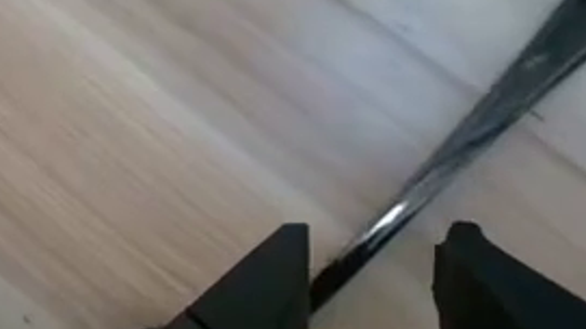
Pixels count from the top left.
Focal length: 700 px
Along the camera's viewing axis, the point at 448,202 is 12.7 cm out.
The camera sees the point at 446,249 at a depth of 9.6 cm.
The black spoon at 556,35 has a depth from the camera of 12.7 cm.
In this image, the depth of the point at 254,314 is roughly 7.5 cm.
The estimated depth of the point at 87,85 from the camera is 13.1 cm.
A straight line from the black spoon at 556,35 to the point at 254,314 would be 8.4 cm long.
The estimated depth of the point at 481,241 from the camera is 9.7 cm.
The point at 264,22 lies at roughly 13.1 cm from the camera.
